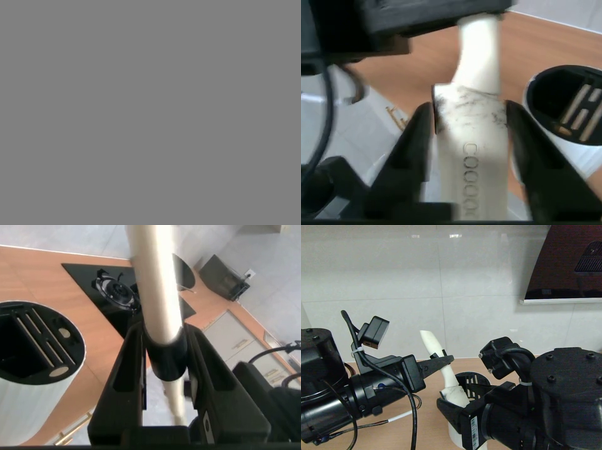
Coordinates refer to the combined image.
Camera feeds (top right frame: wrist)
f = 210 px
Operator: From the point at <563, 20>, how far is the point at <313, 123>? Use mm. A rough figure will do. Just the number.
Robot: 1119
Operator: closer one? the point at <302, 115> / the point at <563, 20>
Robot: point at <563, 20>
Operator: Taking 800mm as the threshold, is the point at <333, 150> beyond it from the camera?
Robot: Yes
Operator: Using depth, how far is the point at <591, 156> from the point at <358, 117>? Use mm. A rough figure will do. Just the number.
Robot: 1084
Operator: how far away is the point at <313, 123> from the camera in this shot
Use mm. A rough figure will do. Just the number.
Robot: 956
Operator: what depth is the point at <521, 33> at
Use mm. A rough figure will do. Just the number.
Robot: 746
Operator: What's the distance from my viewpoint to the point at <591, 156>? Use mm. A rough figure will do. Just the number.
Robot: 254
